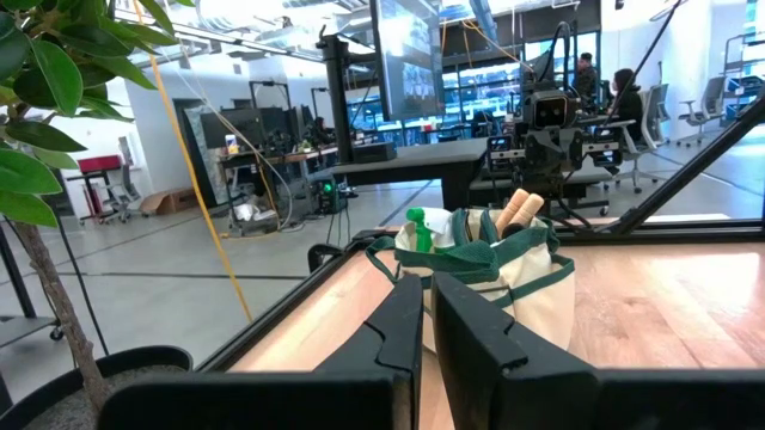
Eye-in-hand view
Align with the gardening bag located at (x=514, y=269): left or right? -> Right.
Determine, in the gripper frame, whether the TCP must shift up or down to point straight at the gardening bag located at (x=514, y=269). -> Down.
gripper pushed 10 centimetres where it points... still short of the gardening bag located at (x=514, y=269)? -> Yes.
